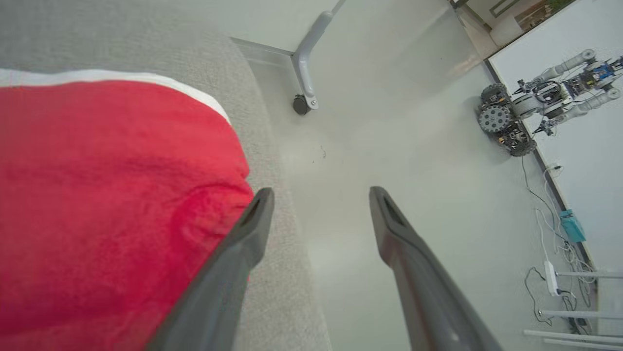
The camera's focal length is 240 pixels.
How far is the floor at (389, 146) from me, looking through this camera?
=> 43.3 inches.
Report the depth value at pixel (491, 154).
=> 71.8 inches.
Ranking pixel (467, 167) and pixel (524, 161) by distance from the camera, which comes out farther?
=> Pixel (524, 161).
Out of pixel (259, 115) and pixel (393, 185), which is closer in?
=> Pixel (259, 115).
In this picture, how far from the camera is pixel (327, 135)?
=> 35.4 inches.
Work out how far pixel (281, 184) is from the camera's viewpoint.
=> 9.3 inches.
Quick check: how far is the floor at (389, 146) from pixel (524, 161)?
=> 80.4 inches.
Estimate the true distance between pixel (327, 135) and pixel (259, 115).
=> 26.1 inches.
